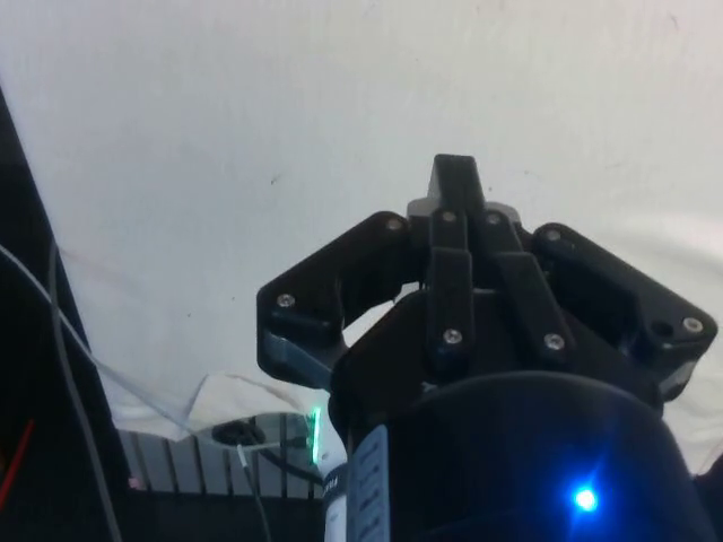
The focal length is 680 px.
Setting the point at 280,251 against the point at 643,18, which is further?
the point at 280,251

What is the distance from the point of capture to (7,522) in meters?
1.067

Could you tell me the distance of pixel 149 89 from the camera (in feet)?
1.876

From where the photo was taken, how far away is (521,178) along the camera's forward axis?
630 mm

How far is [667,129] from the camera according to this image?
0.593 metres

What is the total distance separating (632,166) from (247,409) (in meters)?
0.533

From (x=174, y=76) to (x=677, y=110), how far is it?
417 millimetres

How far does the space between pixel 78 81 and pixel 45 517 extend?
2.537 feet

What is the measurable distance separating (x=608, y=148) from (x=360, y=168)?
218 mm

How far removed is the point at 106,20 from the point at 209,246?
23.5 centimetres

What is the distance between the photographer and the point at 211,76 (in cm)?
56.2

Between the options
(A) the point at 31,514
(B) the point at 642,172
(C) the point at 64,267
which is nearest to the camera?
(B) the point at 642,172

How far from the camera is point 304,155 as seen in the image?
615 millimetres

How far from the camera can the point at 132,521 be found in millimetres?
1025

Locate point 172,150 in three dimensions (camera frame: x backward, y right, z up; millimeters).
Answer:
(-614, -170, 118)

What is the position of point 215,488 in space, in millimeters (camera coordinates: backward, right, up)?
(-1024, -220, -305)

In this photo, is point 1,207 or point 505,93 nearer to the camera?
point 505,93

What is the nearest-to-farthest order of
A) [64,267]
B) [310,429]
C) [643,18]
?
[643,18] → [64,267] → [310,429]

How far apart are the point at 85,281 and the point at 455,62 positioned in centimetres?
44.4

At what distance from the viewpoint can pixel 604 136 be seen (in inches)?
23.53

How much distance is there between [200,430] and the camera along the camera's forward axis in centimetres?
90.7

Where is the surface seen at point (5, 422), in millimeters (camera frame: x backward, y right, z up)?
(-1087, -562, -219)

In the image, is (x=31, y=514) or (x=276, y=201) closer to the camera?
(x=276, y=201)
